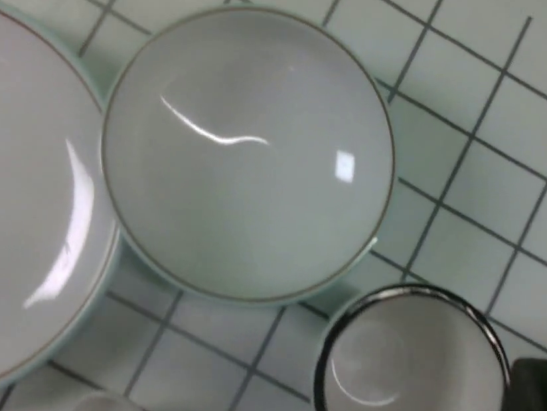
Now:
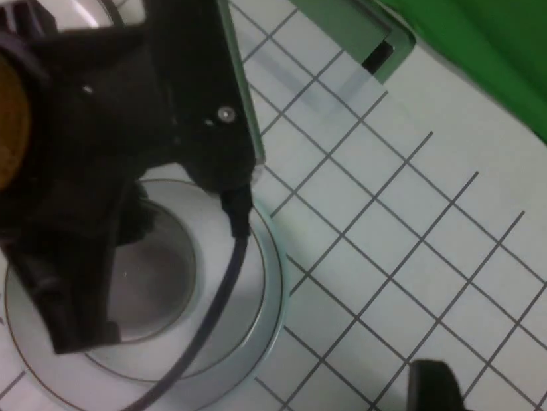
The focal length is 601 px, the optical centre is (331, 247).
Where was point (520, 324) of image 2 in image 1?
[479, 139]
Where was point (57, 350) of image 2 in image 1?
moved
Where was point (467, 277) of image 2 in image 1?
[392, 88]
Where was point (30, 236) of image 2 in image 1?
out of view
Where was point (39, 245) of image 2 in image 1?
out of view
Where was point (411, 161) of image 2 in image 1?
out of view
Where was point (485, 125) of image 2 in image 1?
out of view
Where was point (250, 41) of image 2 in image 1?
out of view
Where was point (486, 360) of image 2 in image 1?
[437, 200]
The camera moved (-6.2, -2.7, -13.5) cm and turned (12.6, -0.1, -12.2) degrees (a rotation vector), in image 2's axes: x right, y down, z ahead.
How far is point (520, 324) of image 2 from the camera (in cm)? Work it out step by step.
Same point in image 1: (479, 139)
Lens distortion: small
With the camera's turn undone = (479, 139) rotated by (-12.6, 0.1, 12.2) degrees = (484, 305)
Parallax in x = 484 − 520 = -36 px
Pixels from centre = 484 − 331 = 153 px
Depth = (focal length × move right − pixels from centre × move ahead) ÷ parallax = (601 × (-6.2) − 153 × (-13.5)) ÷ (-36) = (-3726.2 − (-2065.5)) ÷ (-36) = -1660.7 ÷ (-36) = 46.1 cm
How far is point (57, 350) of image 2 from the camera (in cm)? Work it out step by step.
Same point in image 1: it moved, so can't triangulate
Depth ≈ 24.4 cm
